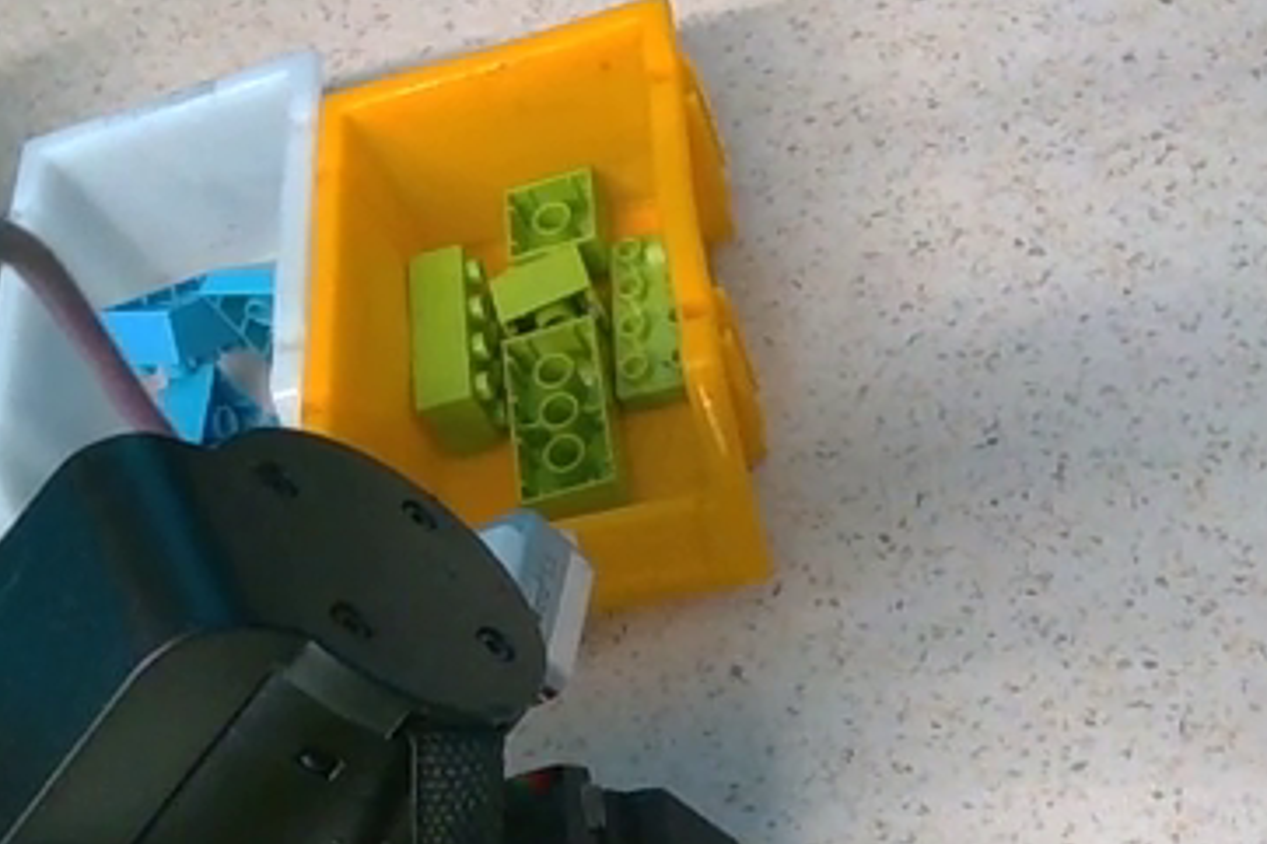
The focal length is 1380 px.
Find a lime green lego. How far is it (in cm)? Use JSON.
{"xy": [453, 323], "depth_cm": 44.6}
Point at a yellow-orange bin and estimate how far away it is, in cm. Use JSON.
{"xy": [421, 148], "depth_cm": 45.4}
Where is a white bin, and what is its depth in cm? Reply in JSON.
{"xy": [152, 197], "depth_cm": 50.4}
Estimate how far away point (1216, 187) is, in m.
0.42
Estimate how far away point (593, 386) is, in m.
0.45
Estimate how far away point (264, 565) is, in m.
0.17
